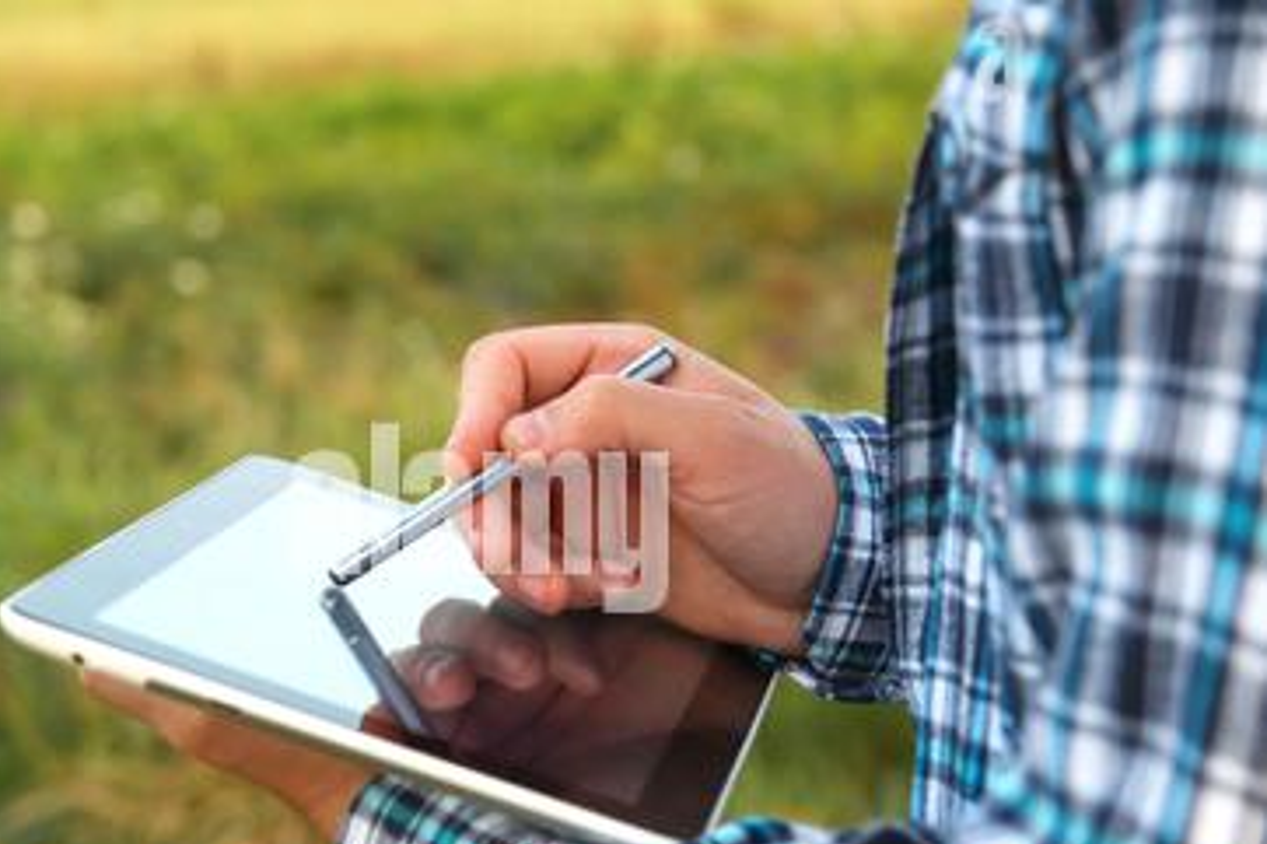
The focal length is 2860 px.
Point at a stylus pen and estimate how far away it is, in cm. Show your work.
Pixel: (470, 488)
Endpoints: (334, 583), (673, 351)
Span in pixels = √((673 − 334)² + (583 − 351)²) = 411 px
Real span ≈ 13.1 cm
Distance from the camera = focal length × real span / span in pixels = 2860 × 13.1 / 411 = 91.2 cm
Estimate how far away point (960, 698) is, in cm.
79.4
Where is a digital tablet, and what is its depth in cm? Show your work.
Pixel: (365, 639)
Endpoints: (57, 569), (743, 758)
Span in pixels = √((743 − 57)² + (758 − 569)²) = 712 px
Real span ≈ 22.3 cm
Distance from the camera = focal length × real span / span in pixels = 2860 × 22.3 / 712 = 89.6 cm
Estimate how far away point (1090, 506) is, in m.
0.670
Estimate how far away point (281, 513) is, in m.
0.992
